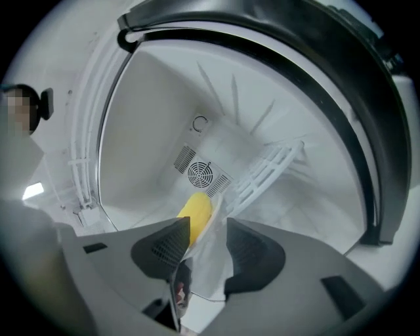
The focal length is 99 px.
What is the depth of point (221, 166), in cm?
27.5
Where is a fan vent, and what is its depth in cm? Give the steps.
Pixel: (198, 173)
Edge pixels: (200, 161), (200, 187)
Span in the image = 187 - 161 = 26 px
True span ≈ 8.1 cm
Depth = focal length × true span / span in the image = 99 × 8.1 / 26 = 30.8 cm
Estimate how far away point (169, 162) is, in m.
0.323
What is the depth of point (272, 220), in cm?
23.2
